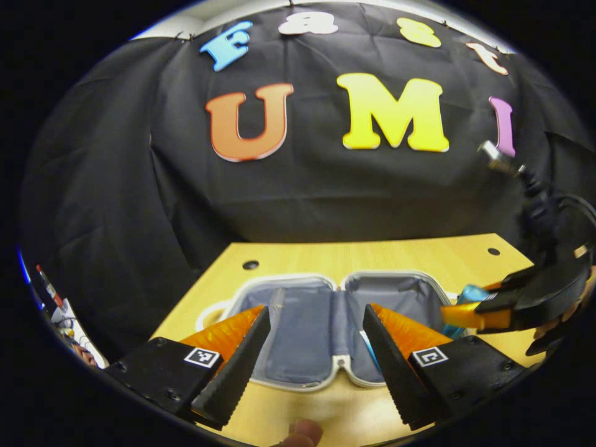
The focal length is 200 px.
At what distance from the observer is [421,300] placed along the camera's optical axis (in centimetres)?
35.2

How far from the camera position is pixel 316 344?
0.865 feet

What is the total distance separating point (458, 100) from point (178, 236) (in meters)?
1.30

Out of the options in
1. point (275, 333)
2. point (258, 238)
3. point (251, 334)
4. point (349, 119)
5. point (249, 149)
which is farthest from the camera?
point (258, 238)

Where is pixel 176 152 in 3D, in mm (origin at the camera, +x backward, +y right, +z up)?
(-658, -506, 327)

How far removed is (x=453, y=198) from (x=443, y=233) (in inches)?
6.34

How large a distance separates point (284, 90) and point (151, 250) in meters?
0.87

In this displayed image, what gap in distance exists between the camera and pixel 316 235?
2.298 ft

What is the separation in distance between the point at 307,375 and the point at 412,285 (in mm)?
331

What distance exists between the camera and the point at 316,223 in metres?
0.68

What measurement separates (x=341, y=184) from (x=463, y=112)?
1.860 ft

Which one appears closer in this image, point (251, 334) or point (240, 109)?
point (251, 334)

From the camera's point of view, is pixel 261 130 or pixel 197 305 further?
pixel 261 130

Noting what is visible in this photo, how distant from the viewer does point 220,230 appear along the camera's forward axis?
78.5 cm

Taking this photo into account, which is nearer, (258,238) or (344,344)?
(344,344)

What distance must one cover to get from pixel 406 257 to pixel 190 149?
35.09 inches

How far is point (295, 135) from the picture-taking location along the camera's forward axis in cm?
57.6

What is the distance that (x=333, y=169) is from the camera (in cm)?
59.6

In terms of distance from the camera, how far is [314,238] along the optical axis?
70.7cm

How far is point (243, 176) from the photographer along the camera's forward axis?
26.09 inches

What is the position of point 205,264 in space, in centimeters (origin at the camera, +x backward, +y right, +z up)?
(-86.5, -44.7, -21.9)

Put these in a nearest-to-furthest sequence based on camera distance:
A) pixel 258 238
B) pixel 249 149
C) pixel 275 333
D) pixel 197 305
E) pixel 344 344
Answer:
1. pixel 344 344
2. pixel 275 333
3. pixel 197 305
4. pixel 249 149
5. pixel 258 238

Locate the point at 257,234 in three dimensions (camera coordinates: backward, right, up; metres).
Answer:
(-0.745, -0.156, -0.049)
